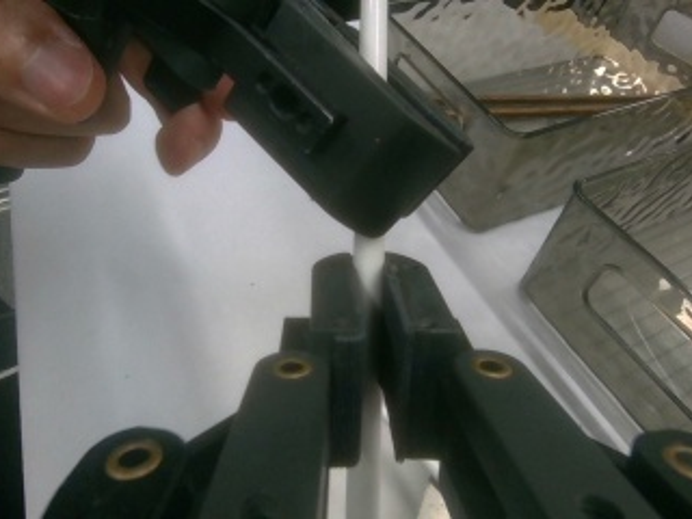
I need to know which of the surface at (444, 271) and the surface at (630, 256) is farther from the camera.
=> the surface at (444, 271)
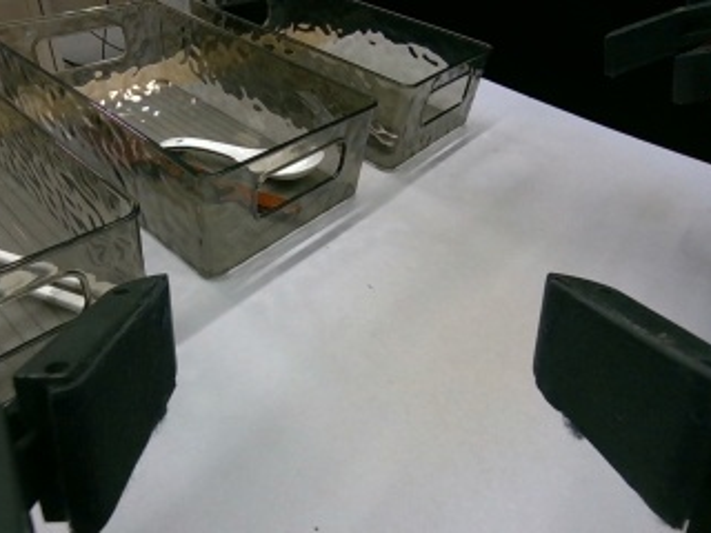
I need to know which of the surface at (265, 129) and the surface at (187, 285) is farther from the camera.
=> the surface at (265, 129)
